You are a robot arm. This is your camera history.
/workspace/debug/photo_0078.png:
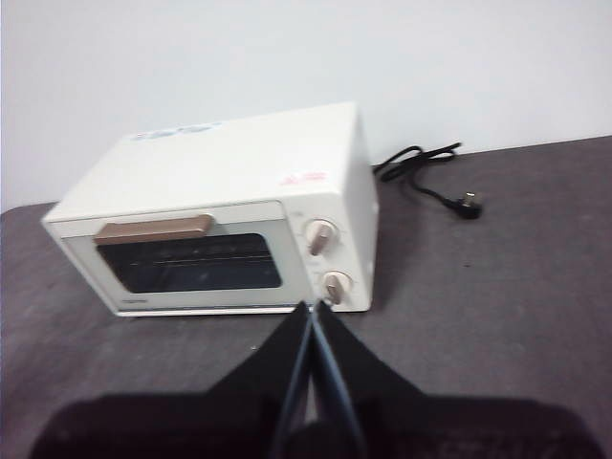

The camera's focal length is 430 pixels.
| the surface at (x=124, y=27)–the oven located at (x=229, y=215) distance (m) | 0.467 |
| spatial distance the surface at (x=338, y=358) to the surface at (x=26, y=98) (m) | 0.970 |
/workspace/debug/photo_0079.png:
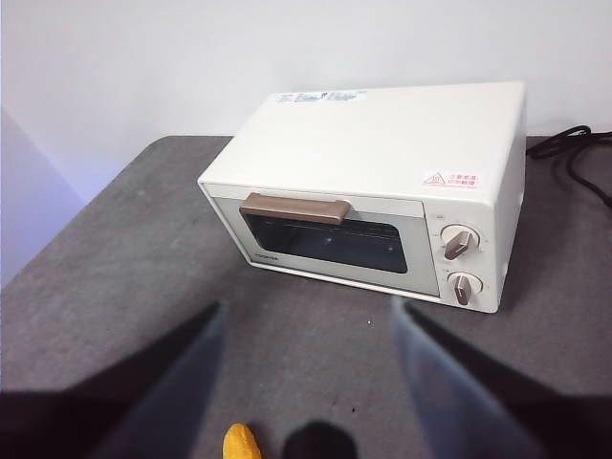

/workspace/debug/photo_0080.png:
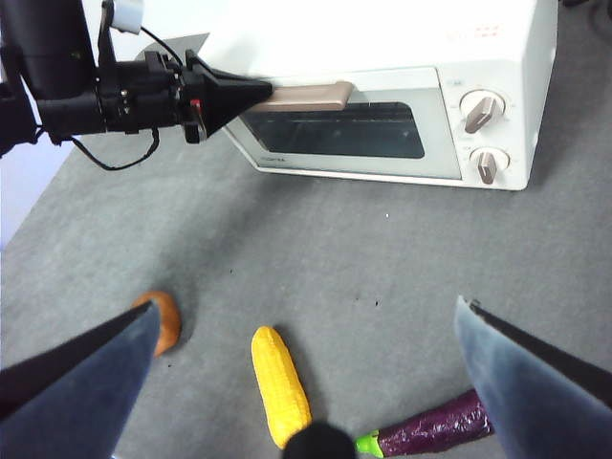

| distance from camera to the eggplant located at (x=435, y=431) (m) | 0.381 |
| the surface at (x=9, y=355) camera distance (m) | 0.689 |
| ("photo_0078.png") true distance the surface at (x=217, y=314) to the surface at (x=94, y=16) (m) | 0.529 |
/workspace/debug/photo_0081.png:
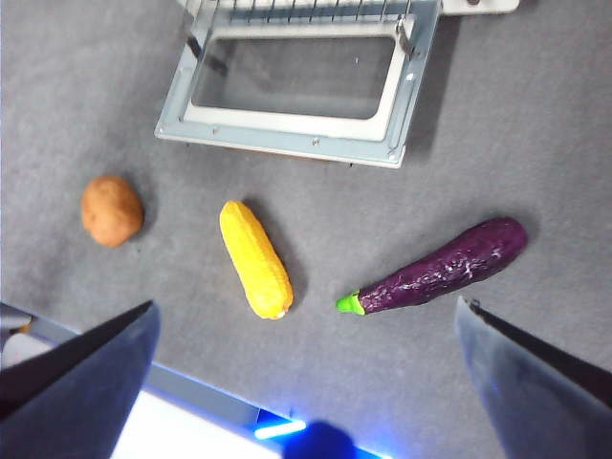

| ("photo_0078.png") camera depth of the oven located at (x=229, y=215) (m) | 0.454 |
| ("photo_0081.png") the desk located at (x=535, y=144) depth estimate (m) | 0.375 |
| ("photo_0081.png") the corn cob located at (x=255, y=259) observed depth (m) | 0.417 |
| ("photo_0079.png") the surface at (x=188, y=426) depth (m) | 0.101 |
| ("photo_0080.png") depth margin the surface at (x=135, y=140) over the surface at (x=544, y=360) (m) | 0.778 |
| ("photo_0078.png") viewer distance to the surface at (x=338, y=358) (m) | 0.093 |
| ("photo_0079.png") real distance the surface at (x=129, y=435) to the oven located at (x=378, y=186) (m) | 0.389 |
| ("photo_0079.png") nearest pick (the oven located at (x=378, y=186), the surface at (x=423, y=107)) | oven located at (x=378, y=186) |
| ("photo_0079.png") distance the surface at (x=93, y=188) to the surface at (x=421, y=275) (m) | 1.366 |
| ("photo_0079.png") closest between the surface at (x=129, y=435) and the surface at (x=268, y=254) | surface at (x=129, y=435) |
